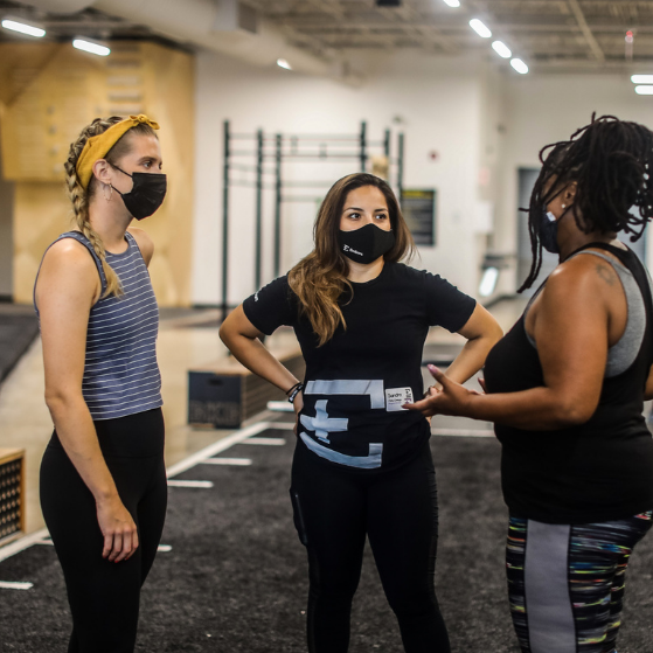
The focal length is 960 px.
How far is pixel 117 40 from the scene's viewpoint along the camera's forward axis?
1328cm

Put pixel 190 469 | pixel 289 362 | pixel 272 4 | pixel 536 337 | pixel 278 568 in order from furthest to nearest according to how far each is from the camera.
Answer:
1. pixel 272 4
2. pixel 289 362
3. pixel 190 469
4. pixel 278 568
5. pixel 536 337

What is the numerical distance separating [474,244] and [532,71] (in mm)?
4116

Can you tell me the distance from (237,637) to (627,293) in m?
1.88

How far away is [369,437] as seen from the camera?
1.98 m

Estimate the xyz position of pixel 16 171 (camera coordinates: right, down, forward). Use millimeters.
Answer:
(-4188, -2100, 13153)

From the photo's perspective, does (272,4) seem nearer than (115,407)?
No

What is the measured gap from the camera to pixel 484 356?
221 cm

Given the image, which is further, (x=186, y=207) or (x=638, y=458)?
(x=186, y=207)

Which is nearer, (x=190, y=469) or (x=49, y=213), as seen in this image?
(x=190, y=469)

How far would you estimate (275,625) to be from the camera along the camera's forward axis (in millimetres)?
2977

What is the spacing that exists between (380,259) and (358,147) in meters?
12.2

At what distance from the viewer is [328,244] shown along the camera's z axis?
6.77 feet

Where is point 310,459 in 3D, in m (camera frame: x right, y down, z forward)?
(-0.03, 0.28, 2.05)

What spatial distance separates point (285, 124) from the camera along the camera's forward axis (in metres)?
13.9

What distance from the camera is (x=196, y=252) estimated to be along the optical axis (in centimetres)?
1414

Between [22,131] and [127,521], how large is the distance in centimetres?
1231

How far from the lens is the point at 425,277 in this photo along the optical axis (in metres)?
2.10

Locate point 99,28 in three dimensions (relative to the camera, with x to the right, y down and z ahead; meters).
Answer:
(-3.06, -4.02, 13.15)

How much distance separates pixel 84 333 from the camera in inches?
64.4

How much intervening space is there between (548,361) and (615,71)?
15.4 metres

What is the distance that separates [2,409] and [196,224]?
7.60 meters

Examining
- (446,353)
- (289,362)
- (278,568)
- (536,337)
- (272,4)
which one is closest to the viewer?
(536,337)
